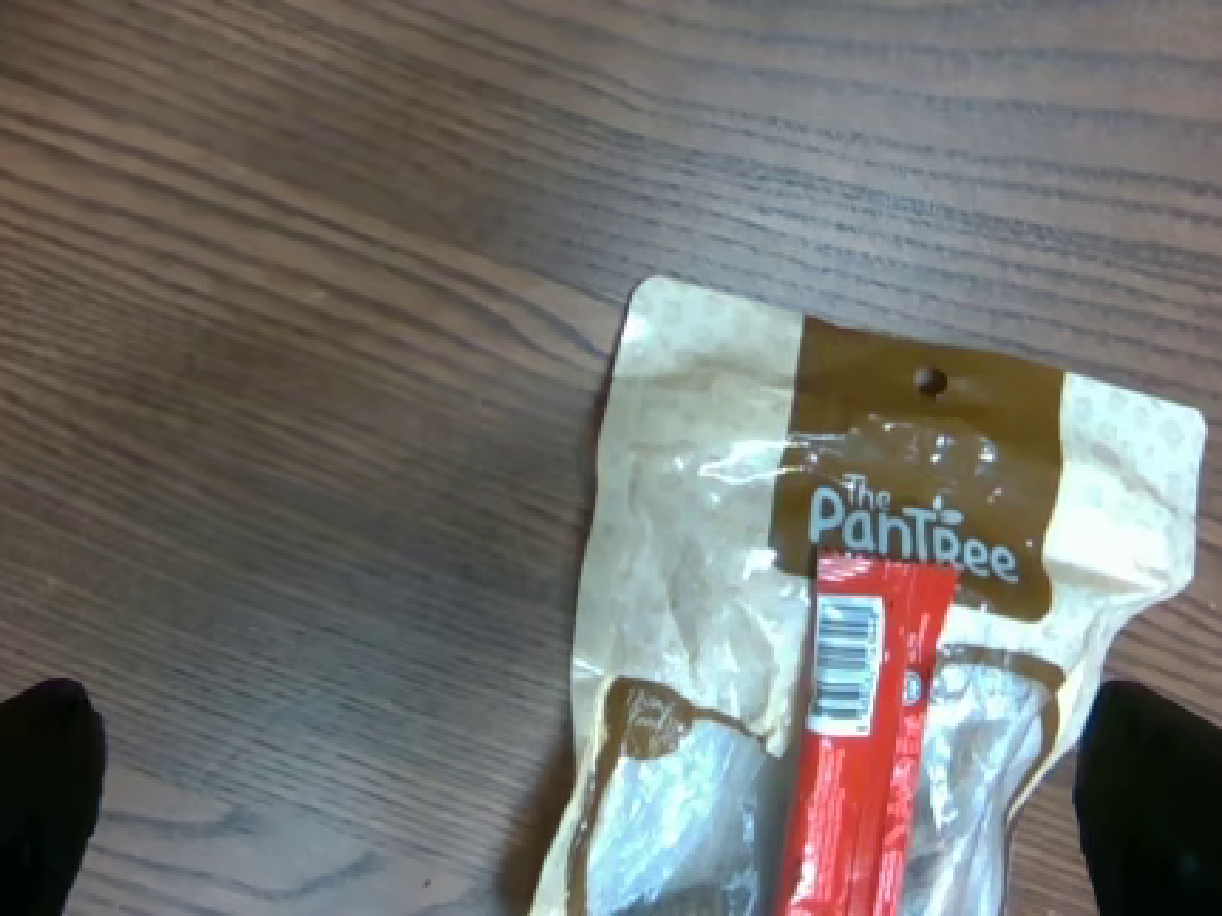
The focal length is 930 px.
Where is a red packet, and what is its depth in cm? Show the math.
Pixel: (877, 599)
Edges: (806, 733), (919, 746)
Apparent size = sqrt((919 - 806)**2 + (746 - 733)**2) = 114 px
True size ~ 2.7 cm
Depth = focal length * true size / apparent size = 930 * 2.7 / 114 = 22.0 cm
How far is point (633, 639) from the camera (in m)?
0.231
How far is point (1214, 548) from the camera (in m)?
0.245
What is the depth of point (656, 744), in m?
0.234
